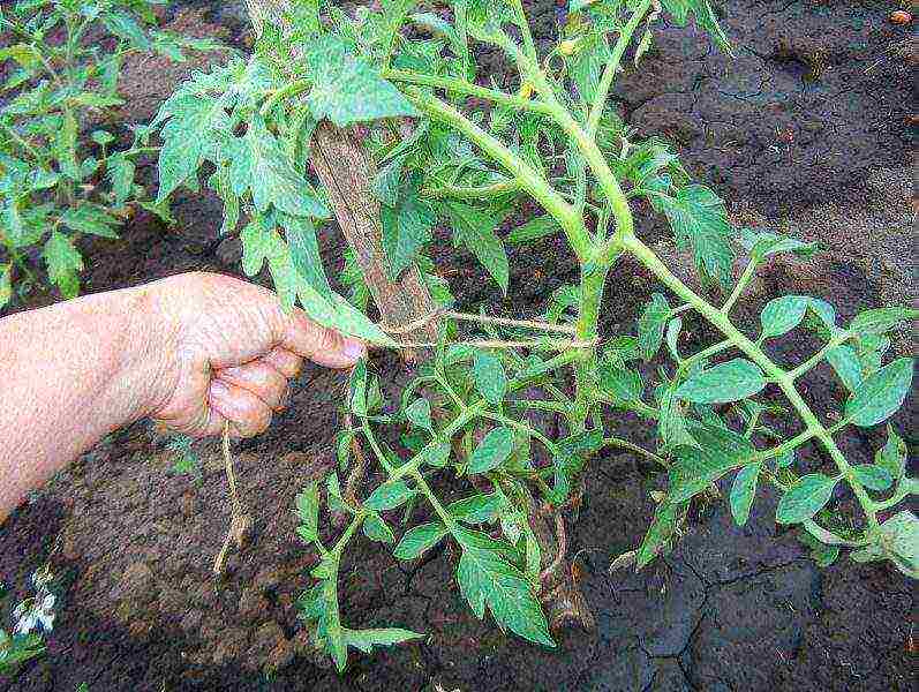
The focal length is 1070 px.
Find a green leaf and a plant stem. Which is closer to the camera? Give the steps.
Green leaf: at (349, 85), depth ≈ 47.7 cm
Plant stem: at (760, 362), depth ≈ 57.2 cm
Depths: 47.7 < 57.2
Closer to the camera: green leaf
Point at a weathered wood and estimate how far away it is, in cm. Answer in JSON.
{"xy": [368, 228], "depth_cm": 69.7}
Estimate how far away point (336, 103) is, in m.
0.478
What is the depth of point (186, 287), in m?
0.736
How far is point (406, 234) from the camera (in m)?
0.631
